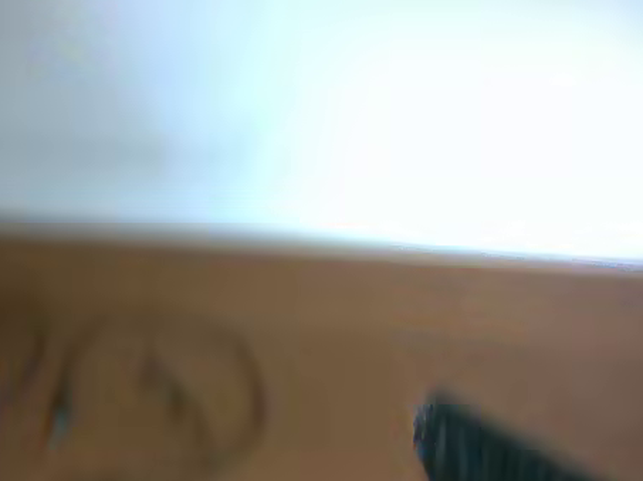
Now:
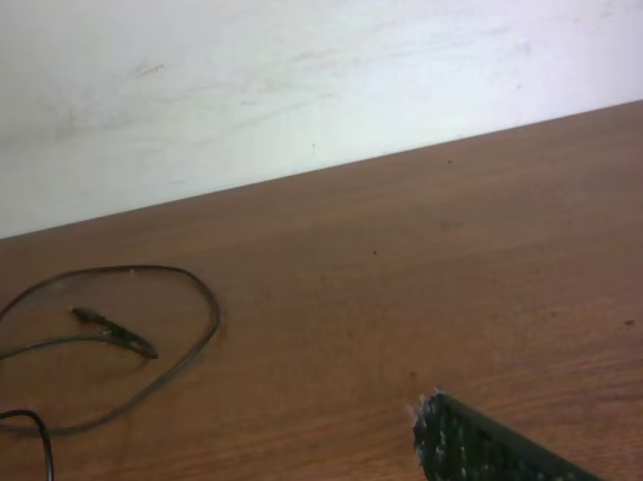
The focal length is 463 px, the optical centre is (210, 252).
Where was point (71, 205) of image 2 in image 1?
[141, 212]
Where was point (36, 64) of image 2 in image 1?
[145, 94]
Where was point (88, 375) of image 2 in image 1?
[152, 435]
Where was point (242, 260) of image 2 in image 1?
[289, 344]
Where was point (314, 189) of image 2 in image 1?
[365, 271]
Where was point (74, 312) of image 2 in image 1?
[141, 356]
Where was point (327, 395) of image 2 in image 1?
out of view
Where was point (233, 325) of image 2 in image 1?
[273, 423]
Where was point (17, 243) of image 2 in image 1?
[85, 235]
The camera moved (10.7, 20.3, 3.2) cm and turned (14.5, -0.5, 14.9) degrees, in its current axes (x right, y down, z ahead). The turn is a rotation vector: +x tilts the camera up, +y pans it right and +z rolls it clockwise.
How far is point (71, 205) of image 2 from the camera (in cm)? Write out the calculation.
In image 1: (141, 212)
Lens distortion: small
With the camera's turn undone = (141, 212) rotated by (-14.5, 0.5, -14.9) degrees = (151, 348)
Shift in y = 348 - 205 = 143 px
Pixels from centre = 348 - 252 = 96 px
Depth = (focal length * move down - pixels from centre * move ahead) / shift = (463 * 20.3 - 96 * 3.2) / 143 = (9398.9 - 307.2) / 143 = 9091.7 / 143 = 63.6 cm
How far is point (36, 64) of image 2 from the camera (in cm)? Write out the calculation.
In image 1: (145, 94)
Lens distortion: small
With the camera's turn undone = (145, 94) rotated by (-14.5, 0.5, -14.9) degrees = (130, 236)
Shift in y = 236 - 64 = 172 px
Pixels from centre = 236 - 252 = -16 px
Depth = (focal length * move down - pixels from centre * move ahead) / shift = (463 * 20.3 - (-16) * 3.2) / 172 = (9398.9 - (-51.2)) / 172 = 9450.1 / 172 = 54.9 cm
